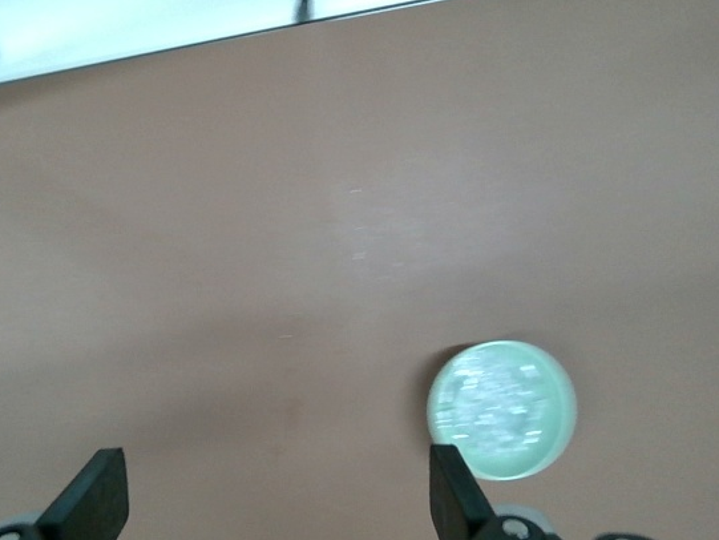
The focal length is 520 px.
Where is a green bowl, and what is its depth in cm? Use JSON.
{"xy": [503, 398], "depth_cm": 52.4}
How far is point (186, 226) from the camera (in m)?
0.56
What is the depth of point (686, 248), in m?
0.55
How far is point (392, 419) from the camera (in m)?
0.55
